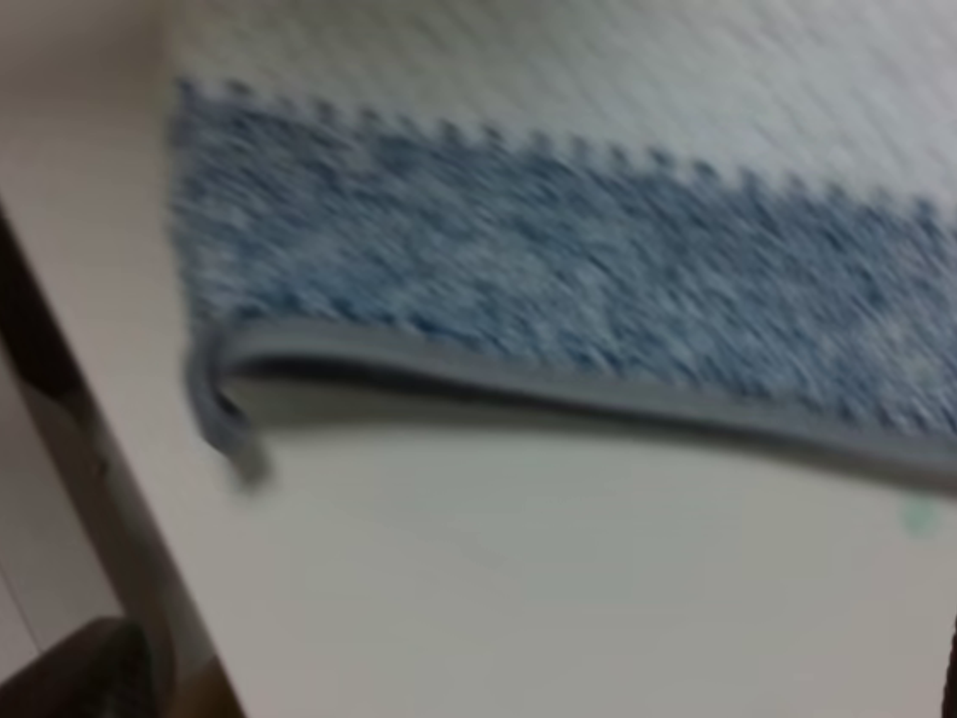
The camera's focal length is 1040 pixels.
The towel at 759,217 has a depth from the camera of twenty-one centimetres.
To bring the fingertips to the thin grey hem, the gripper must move five centimetres to the left, one centimetre up and eight centimetres forward.
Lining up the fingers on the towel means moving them five centimetres to the right and three centimetres up.
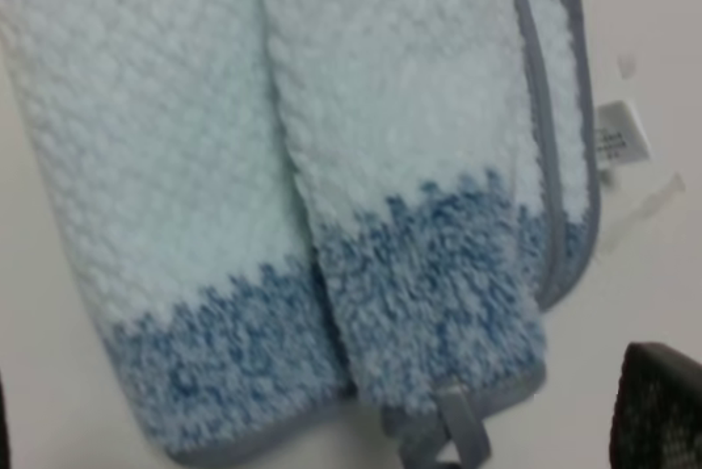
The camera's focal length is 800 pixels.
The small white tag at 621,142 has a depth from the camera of twenty-five centimetres.
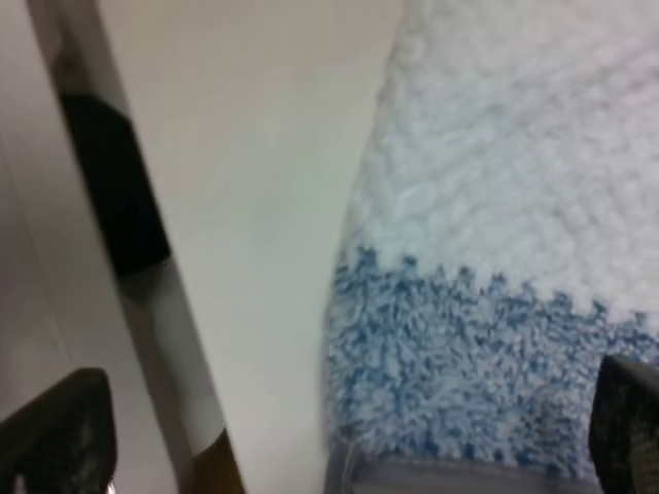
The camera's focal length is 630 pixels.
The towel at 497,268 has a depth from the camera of fifteen centimetres.
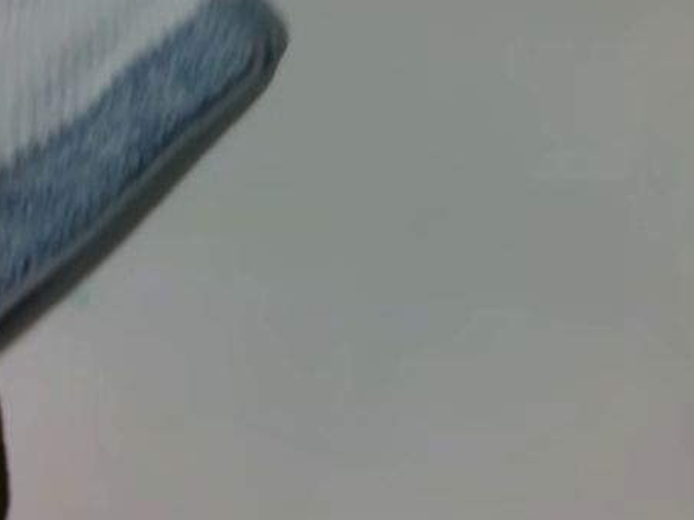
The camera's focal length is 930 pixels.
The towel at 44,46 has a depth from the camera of forty-five centimetres.
